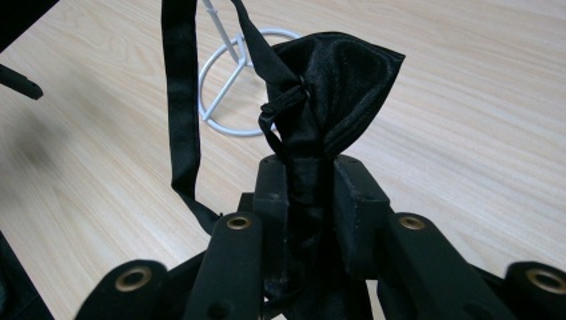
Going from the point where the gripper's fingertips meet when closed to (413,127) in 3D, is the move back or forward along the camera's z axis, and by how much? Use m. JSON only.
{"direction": "forward", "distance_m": 0.132}

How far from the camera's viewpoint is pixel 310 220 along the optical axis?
0.323 feet

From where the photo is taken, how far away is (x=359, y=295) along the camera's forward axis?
3.46 inches

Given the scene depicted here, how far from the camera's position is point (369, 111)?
9.6cm

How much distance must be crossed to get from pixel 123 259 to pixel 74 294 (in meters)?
0.054

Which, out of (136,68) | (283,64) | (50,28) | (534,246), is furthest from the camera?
(50,28)

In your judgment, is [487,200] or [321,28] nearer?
[487,200]

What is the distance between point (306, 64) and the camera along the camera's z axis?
0.100 metres

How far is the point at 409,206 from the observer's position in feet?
0.724

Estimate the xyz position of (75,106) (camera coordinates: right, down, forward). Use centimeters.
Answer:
(-26.2, -7.0, 36.5)

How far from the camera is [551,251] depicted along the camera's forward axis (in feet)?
0.619

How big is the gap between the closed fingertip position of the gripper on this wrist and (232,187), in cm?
16.1

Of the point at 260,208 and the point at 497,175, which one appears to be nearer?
the point at 260,208

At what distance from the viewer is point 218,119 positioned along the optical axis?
0.298 metres

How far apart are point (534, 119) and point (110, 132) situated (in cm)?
40.7

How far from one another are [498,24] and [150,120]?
359 millimetres

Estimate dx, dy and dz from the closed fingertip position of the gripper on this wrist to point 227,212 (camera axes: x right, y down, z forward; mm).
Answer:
(-57, 37, 143)

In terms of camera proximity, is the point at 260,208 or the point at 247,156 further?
the point at 247,156

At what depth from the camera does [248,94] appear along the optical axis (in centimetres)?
30.2

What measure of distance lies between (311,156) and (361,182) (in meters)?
0.021

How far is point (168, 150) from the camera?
299mm

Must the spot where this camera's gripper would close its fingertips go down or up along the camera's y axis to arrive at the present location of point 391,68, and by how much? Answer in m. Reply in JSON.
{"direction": "up", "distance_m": 0.037}

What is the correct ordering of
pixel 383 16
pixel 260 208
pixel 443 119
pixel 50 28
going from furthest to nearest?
pixel 50 28 → pixel 383 16 → pixel 443 119 → pixel 260 208

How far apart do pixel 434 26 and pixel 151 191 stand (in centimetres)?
32.0

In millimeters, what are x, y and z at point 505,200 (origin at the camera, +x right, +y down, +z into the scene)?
(161, 29, 206)

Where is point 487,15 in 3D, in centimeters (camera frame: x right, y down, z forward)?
(19.3, -13.7, 27.0)

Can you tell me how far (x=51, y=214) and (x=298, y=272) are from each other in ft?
1.071
